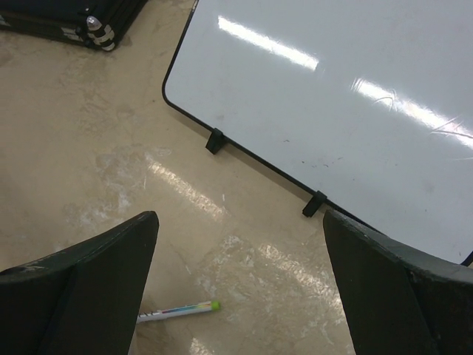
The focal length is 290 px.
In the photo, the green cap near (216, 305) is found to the left of the gripper.
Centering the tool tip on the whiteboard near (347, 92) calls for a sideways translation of 114 millimeters to the right.
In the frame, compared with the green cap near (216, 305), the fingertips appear higher.
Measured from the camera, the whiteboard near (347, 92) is 310 millimeters away.
